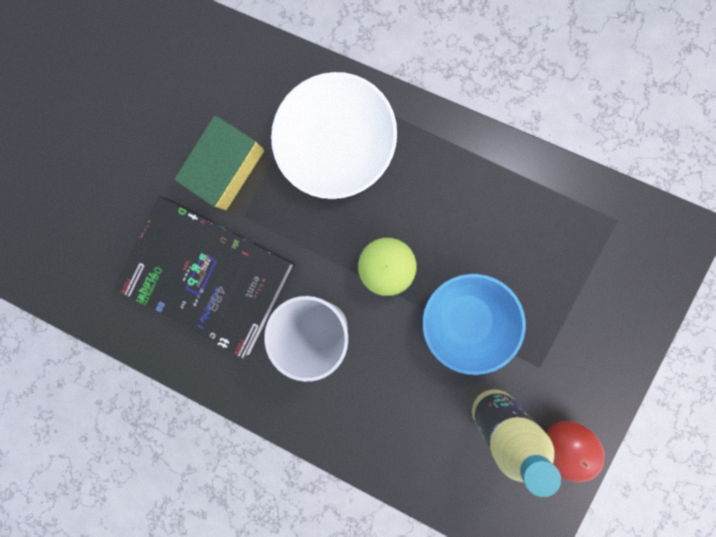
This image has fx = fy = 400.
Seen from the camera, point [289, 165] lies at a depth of 509 millimetres.
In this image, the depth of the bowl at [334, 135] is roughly 523 millimetres.
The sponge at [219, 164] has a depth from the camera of 504 millimetres.
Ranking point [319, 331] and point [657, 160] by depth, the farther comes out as point [657, 160].
